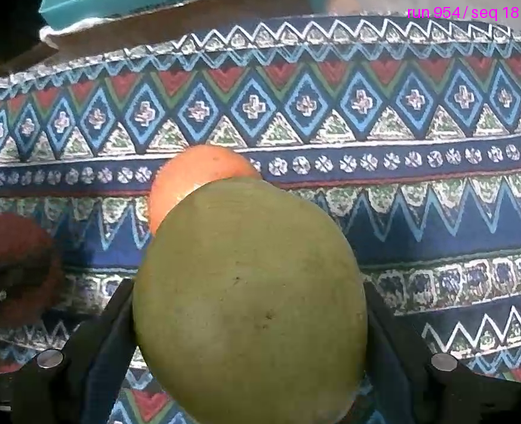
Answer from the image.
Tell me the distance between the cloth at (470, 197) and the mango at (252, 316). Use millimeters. Approx. 179 mm
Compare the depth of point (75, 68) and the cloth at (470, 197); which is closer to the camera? The cloth at (470, 197)
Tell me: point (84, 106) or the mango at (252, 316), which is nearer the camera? The mango at (252, 316)
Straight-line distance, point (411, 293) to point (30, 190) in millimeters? Approx. 263 mm
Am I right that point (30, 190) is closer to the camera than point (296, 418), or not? No
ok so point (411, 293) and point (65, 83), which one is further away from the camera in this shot Point (65, 83)
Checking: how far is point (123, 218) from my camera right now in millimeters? Approx. 223 mm
